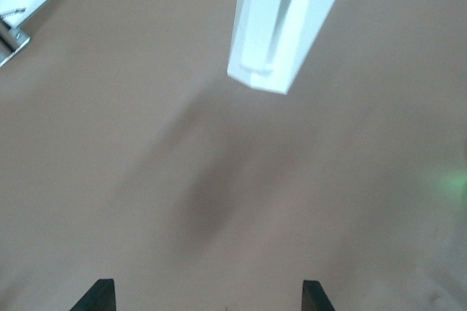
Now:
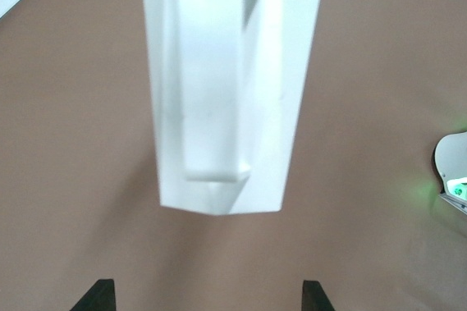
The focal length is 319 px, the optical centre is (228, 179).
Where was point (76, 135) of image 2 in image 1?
[136, 91]
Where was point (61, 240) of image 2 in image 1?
[117, 184]
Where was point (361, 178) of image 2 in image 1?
[398, 161]
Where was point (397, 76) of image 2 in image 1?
[449, 65]
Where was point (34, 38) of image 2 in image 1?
out of view
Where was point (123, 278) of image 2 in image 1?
[167, 225]
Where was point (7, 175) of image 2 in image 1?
[74, 121]
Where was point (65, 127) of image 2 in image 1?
[126, 83]
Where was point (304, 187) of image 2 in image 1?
[341, 163]
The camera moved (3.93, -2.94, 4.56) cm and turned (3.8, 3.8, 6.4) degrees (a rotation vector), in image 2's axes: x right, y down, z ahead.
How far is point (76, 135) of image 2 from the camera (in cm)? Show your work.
Match in image 1: (136, 91)
Lens distortion: small
Corrected for the turn = (136, 91) rotated by (-3.8, -3.8, -6.4) degrees = (106, 124)
Shift in x = 106 - 76 = 30 px
Pixels from centre = 106 - 228 = -122 px
Depth = (focal length * move right - pixels from centre * move ahead) / shift = (319 * 3.93 - (-122) * 4.56) / 30 = (1253.67 - (-556.32)) / 30 = 1809.99 / 30 = 60.3 cm
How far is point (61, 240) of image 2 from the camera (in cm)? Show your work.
Match in image 1: (117, 184)
Lens distortion: small
Corrected for the turn = (117, 184) rotated by (-3.8, -3.8, -6.4) degrees = (95, 220)
Shift in x = 95 - 61 = 34 px
Pixels from centre = 95 - 228 = -133 px
Depth = (focal length * move right - pixels from centre * move ahead) / shift = (319 * 3.93 - (-133) * 4.56) / 34 = (1253.67 - (-606.48)) / 34 = 1860.15 / 34 = 54.7 cm
